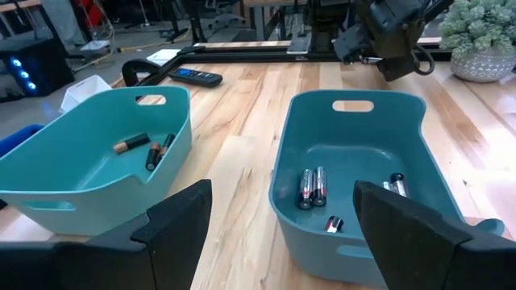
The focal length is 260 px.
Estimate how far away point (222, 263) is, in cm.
23.3
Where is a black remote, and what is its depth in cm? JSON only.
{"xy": [203, 79], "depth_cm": 55.1}
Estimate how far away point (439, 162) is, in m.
0.316
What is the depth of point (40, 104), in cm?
280.7
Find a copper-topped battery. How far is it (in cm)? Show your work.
Pixel: (140, 140)
Endpoints: (114, 150), (147, 137)
Apparent size = √((147 - 114)² + (150 - 137)²) = 35 px
Actual size ≈ 4.9 cm
Depth = focal length · actual size / apparent size = 260 · 4.9 / 35 = 36.4 cm
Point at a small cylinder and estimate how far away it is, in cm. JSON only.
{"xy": [151, 159], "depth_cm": 34.1}
